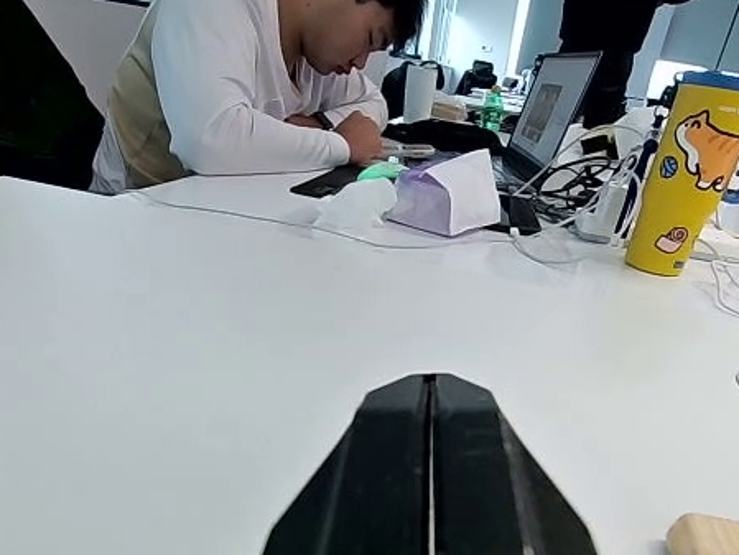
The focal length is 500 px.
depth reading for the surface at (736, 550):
166 mm
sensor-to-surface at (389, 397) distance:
83 mm
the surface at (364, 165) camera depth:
967 mm
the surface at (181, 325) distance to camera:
343 mm
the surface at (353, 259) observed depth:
504 mm
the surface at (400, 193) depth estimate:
637 mm
